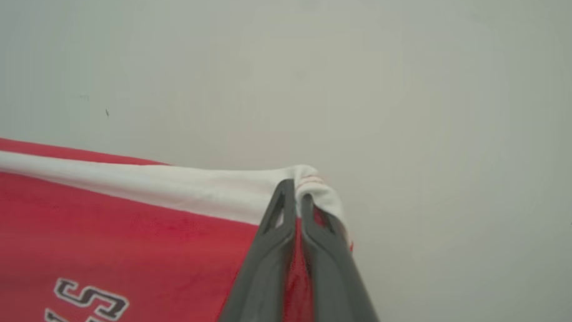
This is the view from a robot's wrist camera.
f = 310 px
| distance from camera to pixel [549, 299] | 32.4cm |
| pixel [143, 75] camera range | 41.6cm |
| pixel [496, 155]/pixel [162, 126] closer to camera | pixel [496, 155] |
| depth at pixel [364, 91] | 34.6cm |
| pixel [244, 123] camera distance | 38.8cm |
